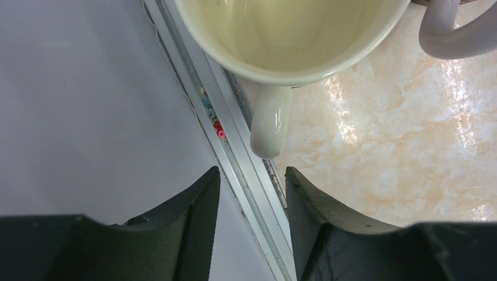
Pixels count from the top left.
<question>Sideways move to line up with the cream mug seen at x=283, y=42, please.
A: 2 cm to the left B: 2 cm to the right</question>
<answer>B</answer>
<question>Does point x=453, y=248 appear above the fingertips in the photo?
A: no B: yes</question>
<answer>A</answer>
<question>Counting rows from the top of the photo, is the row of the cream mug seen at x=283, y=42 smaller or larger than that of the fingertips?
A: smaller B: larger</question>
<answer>A</answer>
